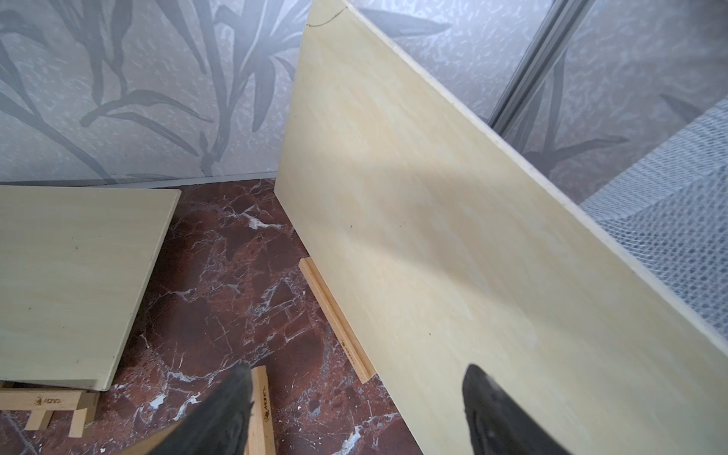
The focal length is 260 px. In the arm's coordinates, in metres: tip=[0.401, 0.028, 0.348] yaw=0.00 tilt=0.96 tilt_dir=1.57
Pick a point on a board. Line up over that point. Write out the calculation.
Board: pixel (468, 269)
Spot straight below the gripper: (357, 378)
Error right in the picture ≈ 0.092 m
Error up in the picture ≈ 0.073 m
Picture right, in the arm's axes = (cos(yaw), sin(yaw)) = (cos(0.00), sin(0.00)) = (1.000, 0.000)
Picture up, in the arm's axes = (-sin(yaw), cos(yaw)) = (0.000, 1.000)
Move = error right × picture right + error up × picture up = 0.092 × (1.000, 0.000) + 0.073 × (0.000, 1.000) = (0.092, 0.073) m
Goal = tip + move = (0.401, 0.028) + (0.092, 0.073) = (0.493, 0.101) m
Distance to move = √(0.092² + 0.073²) = 0.117 m
Lined up before moving (within 0.02 m)? 0.117 ≥ 0.02, so no
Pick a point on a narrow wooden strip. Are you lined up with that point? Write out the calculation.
Narrow wooden strip: pixel (362, 365)
Spot straight below the gripper: (357, 378)
Error right in the picture ≈ 0.008 m
Error up in the picture ≈ 0.014 m
Picture right, in the arm's axes = (cos(yaw), sin(yaw)) = (cos(0.00), sin(0.00)) = (1.000, 0.000)
Picture up, in the arm's axes = (-sin(yaw), cos(yaw)) = (0.000, 1.000)
Move = error right × picture right + error up × picture up = 0.008 × (1.000, 0.000) + 0.014 × (0.000, 1.000) = (0.008, 0.014) m
Goal = tip + move = (0.401, 0.028) + (0.008, 0.014) = (0.409, 0.042) m
Distance to move = √(0.008² + 0.014²) = 0.016 m
Lined up (within 0.02 m)? 0.016 < 0.02, so yes
